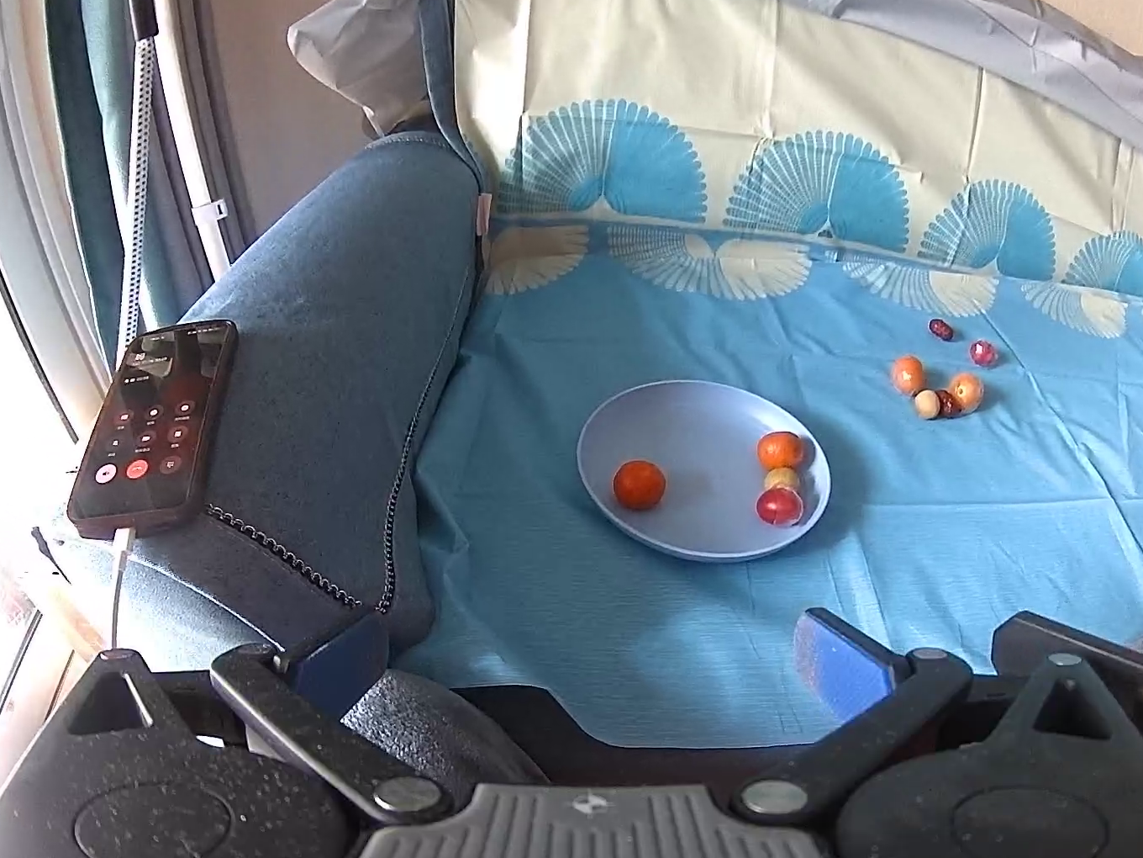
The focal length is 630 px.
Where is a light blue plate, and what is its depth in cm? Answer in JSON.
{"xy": [698, 429], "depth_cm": 52.4}
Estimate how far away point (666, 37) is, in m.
0.638
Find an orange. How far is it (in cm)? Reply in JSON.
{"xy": [638, 482], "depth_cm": 45.2}
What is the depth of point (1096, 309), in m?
0.732
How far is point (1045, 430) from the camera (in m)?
0.541
